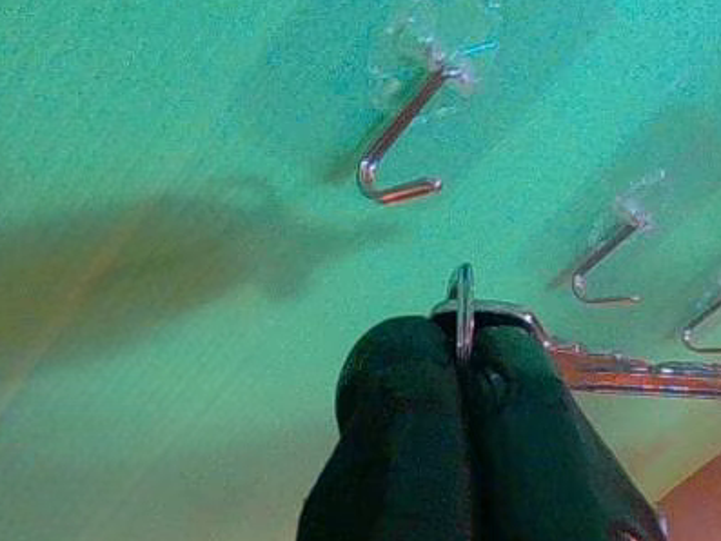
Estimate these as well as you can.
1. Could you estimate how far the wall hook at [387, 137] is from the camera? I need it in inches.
5.2 in
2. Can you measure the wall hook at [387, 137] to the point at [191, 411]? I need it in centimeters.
7.8 cm
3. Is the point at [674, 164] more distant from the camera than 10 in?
No
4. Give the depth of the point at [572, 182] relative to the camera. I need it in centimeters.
16.8 cm
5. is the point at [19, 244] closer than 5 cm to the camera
No
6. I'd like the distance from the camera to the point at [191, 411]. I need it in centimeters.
16.7 cm
